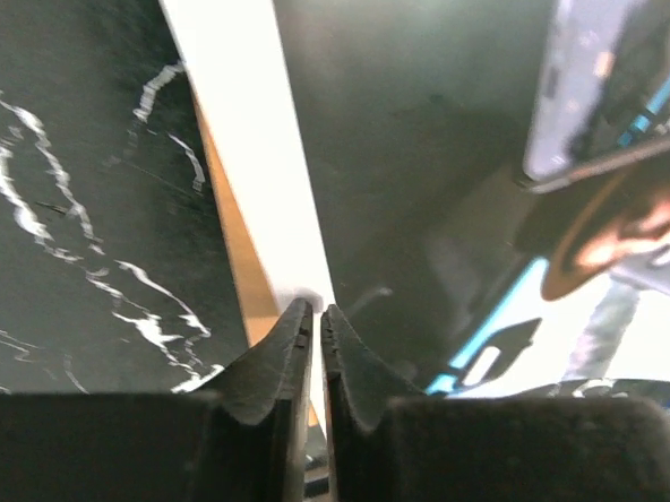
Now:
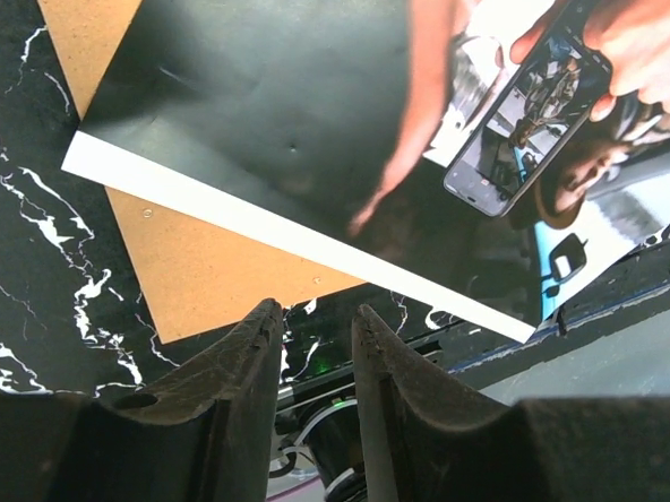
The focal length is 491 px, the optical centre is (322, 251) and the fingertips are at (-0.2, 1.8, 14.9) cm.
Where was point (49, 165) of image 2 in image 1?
[161, 257]
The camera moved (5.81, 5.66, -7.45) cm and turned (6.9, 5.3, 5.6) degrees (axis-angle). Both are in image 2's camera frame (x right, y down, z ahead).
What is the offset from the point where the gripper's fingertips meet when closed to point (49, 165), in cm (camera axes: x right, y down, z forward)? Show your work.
Same point in image 1: (161, 257)
Lens distortion: small
Corrected for the turn = (161, 257) rotated by (-6.9, -5.3, -5.6) degrees = (111, 337)
Parallax in y = 337 - 165 = 172 px
Pixels from centre = 337 - 251 = 86 px
Depth = (focal length · move down - pixels from centre · move ahead) / parallax = (491 · 5.66 - 86 · (-7.45)) / 172 = (2779.06 - (-640.7)) / 172 = 3419.76 / 172 = 19.9 cm
Right of the camera = (x - centre x) · depth / focal length = (49 - 322) · 19.9 / 491 = -11.1 cm
Down from the camera = (y - centre y) · depth / focal length = (165 - 251) · 19.9 / 491 = -3.5 cm
Offset = (right, down, depth) - fingertips = (-11.1, -3.5, 19.9) - (-0.2, 1.8, 14.9) = (-10.9, -5.3, 5.0) cm
Between the fingers? no
